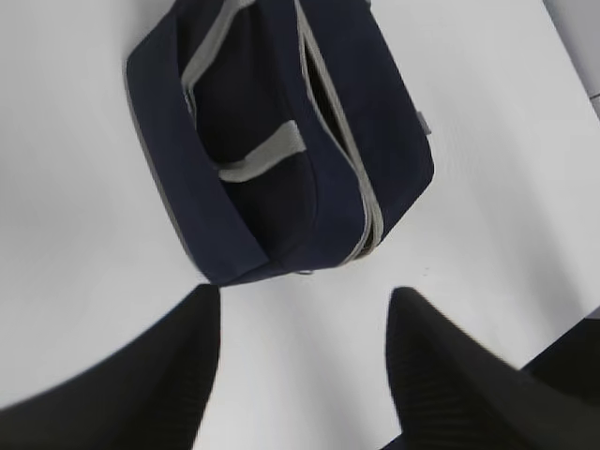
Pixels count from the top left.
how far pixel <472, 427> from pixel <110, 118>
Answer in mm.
Approximately 463 millimeters.
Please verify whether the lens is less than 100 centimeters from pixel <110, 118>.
yep
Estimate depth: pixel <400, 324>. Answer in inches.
Approximately 4.3 inches.
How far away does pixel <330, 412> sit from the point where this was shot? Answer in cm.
The camera is 47.9 centimeters from pixel <330, 412>.
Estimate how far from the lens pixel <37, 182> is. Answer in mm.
Around 424 millimeters.
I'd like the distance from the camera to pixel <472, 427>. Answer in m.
Roughly 0.069 meters.
